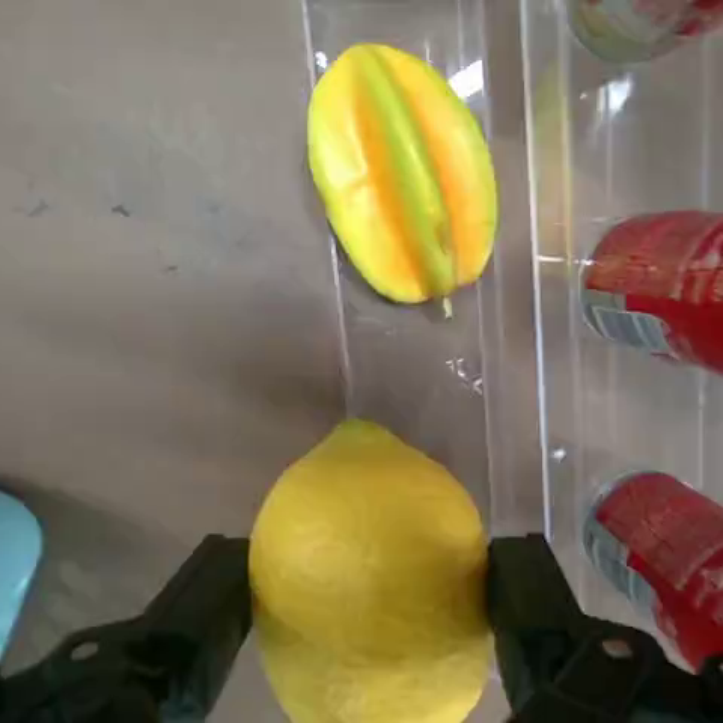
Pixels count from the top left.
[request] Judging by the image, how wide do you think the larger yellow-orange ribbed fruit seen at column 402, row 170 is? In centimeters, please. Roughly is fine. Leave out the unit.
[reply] 7
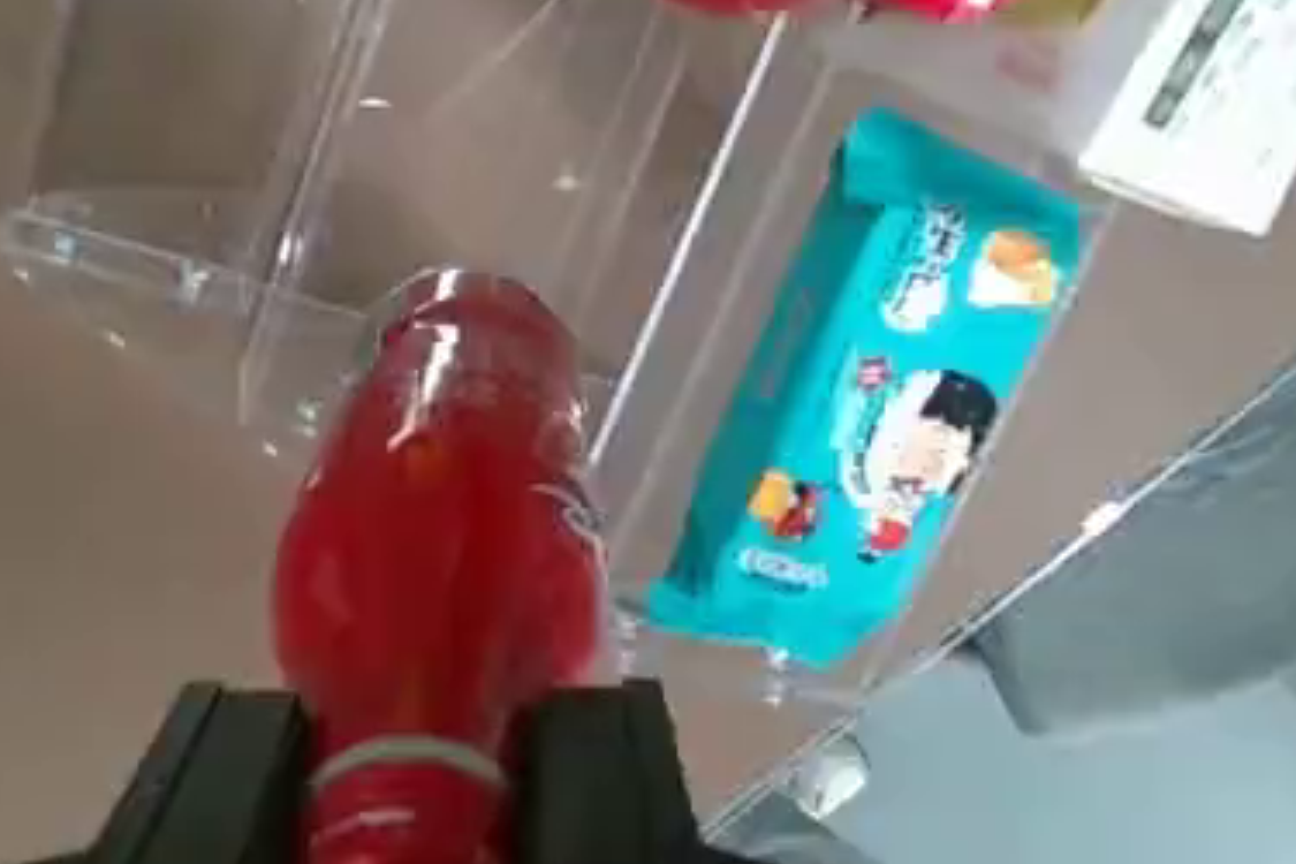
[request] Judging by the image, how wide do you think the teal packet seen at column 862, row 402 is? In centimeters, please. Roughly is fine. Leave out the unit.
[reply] 5
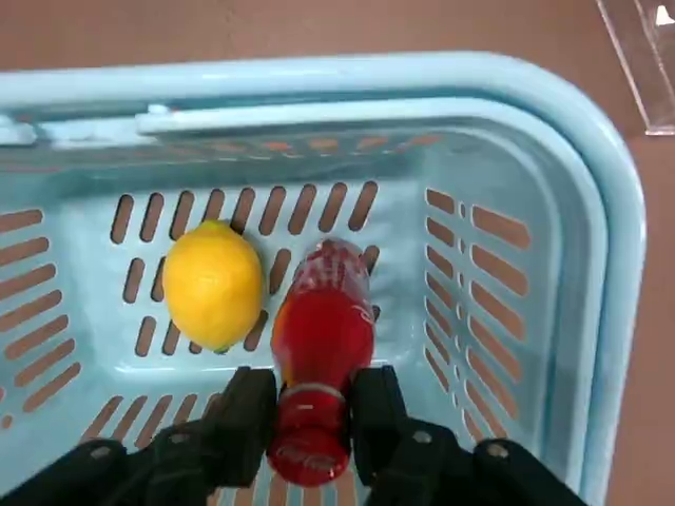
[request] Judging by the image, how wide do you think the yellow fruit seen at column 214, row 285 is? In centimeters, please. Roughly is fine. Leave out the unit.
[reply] 7
